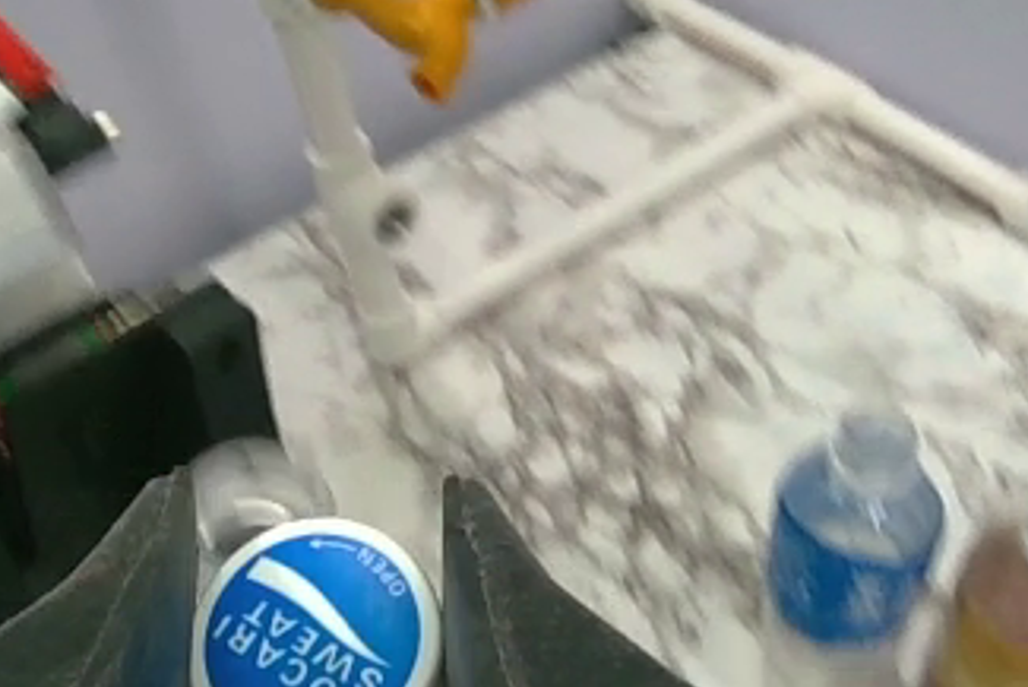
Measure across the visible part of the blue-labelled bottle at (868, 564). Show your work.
Physical size ≈ 5.9 cm
Opposite edges: (769, 551), (928, 573)
Size in pixels = √((928 - 769)² + (573 - 551)²) = 161 px
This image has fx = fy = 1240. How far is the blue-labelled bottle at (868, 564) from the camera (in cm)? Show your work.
Depth = focal length · physical size / size in pixels = 1240 · 5.9 / 161 = 45.4 cm
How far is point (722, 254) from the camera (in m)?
0.806
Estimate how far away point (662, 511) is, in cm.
68.3
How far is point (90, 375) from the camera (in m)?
0.270
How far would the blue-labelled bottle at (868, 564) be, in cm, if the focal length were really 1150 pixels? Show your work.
Depth = focal length · physical size / size in pixels = 1150 · 5.9 / 161 = 42.1 cm
